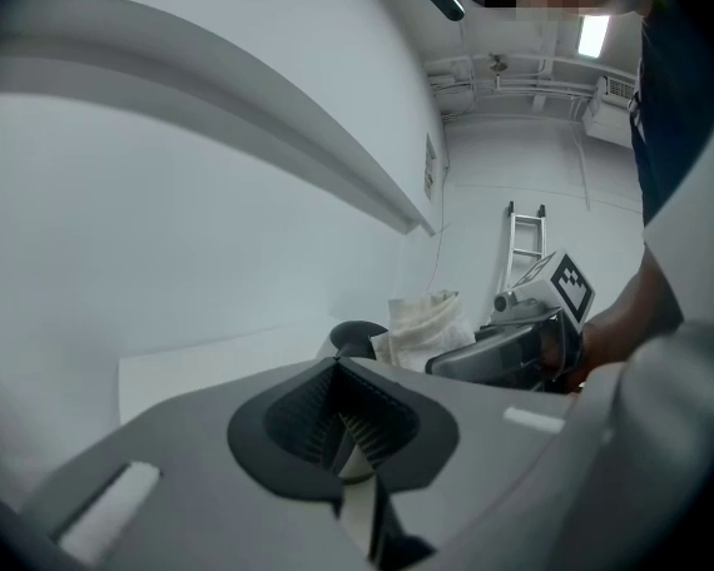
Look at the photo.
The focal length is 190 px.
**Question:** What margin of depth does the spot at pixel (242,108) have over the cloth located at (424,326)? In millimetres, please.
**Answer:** By about 172 mm.

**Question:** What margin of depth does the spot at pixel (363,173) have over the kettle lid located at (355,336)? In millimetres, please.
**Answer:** By about 563 mm.

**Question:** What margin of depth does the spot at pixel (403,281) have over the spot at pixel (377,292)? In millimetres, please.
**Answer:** By about 421 mm.

